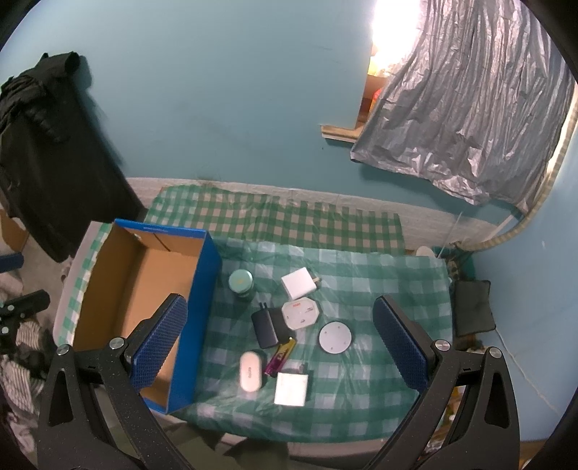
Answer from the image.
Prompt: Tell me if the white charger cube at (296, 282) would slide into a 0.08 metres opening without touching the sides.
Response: Yes

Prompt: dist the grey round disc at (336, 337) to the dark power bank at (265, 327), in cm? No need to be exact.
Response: Roughly 12 centimetres

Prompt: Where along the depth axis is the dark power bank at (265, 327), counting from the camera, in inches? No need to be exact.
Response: Roughly 13 inches

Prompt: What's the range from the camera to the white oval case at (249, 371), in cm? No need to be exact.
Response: Roughly 31 centimetres

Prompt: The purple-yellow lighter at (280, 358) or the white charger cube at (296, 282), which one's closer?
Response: The purple-yellow lighter

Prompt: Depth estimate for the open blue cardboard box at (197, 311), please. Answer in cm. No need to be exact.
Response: Roughly 32 centimetres

